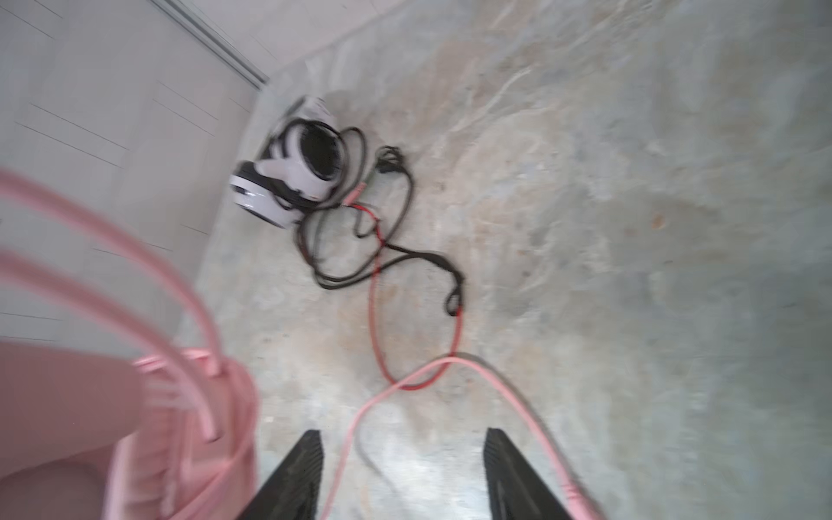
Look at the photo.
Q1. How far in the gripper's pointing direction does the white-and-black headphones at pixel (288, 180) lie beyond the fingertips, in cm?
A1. Roughly 30.8 cm ahead of the tips.

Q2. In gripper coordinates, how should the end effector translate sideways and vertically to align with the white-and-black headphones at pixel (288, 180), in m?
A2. Go 0.133 m left and 0.029 m up.

